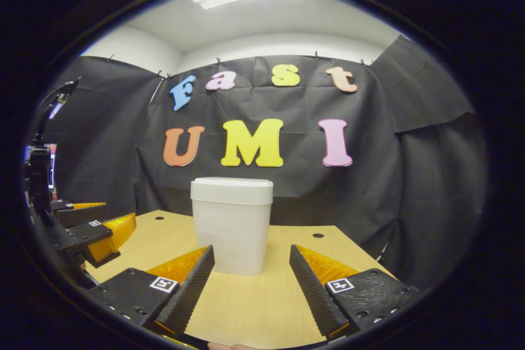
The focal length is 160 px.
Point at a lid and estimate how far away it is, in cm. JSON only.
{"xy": [219, 190], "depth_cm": 34.0}
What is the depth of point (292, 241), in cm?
60.9
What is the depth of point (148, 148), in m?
0.931
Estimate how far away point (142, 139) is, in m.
0.924
